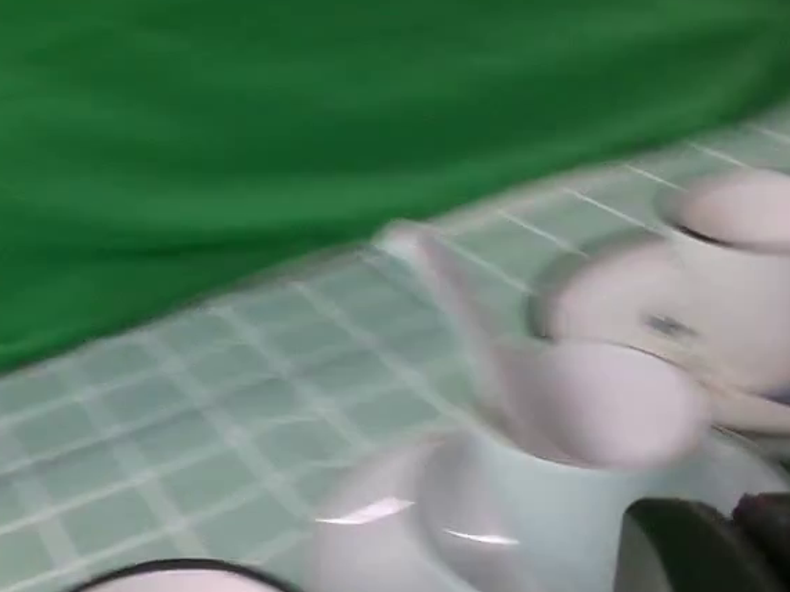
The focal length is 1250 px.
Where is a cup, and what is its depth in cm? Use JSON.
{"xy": [768, 228], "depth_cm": 54.5}
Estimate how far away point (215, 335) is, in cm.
67.0
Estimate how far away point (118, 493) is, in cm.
55.5
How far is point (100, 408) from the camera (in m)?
0.62
